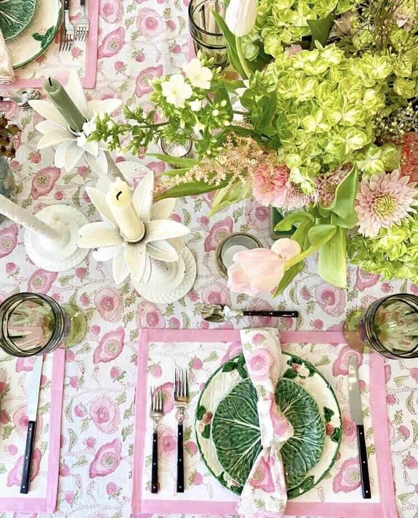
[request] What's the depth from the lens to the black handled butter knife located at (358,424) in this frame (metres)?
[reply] 1.23
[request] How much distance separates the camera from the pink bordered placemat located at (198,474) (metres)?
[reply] 1.22
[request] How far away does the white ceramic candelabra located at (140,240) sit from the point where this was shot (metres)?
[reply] 1.06
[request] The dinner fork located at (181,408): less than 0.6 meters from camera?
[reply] No.
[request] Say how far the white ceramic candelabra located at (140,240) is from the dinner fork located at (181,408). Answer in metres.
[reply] 0.33
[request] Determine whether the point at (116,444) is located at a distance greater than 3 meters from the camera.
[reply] No.
